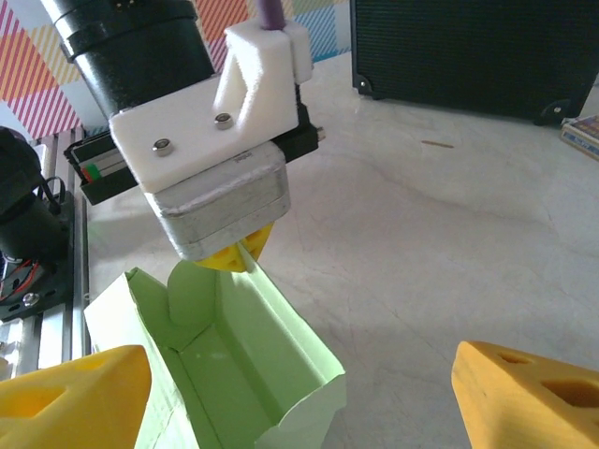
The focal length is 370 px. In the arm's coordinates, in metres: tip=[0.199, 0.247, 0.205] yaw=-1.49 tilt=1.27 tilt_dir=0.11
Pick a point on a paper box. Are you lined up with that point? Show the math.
Paper box: at (246, 378)
Spot straight below the gripper: below the picture
Gap right in the picture ≈ -0.061 m
Gap up in the picture ≈ 0.081 m
Picture right, in the arm's axes = (cos(yaw), sin(yaw)) = (cos(-1.49), sin(-1.49)) = (0.081, -0.997)
Picture up, in the arm's axes = (-sin(yaw), cos(yaw)) = (0.997, 0.081)
Move = gap right × picture right + gap up × picture up = -0.061 × (0.081, -0.997) + 0.081 × (0.997, 0.081) = (0.076, 0.067) m
Goal = tip + move = (0.199, 0.247) + (0.076, 0.067) = (0.275, 0.314) m
Length of the move = √(0.076² + 0.067²) = 0.101 m
Lined up (within 0.02 m)? 0.101 ≥ 0.02, so no
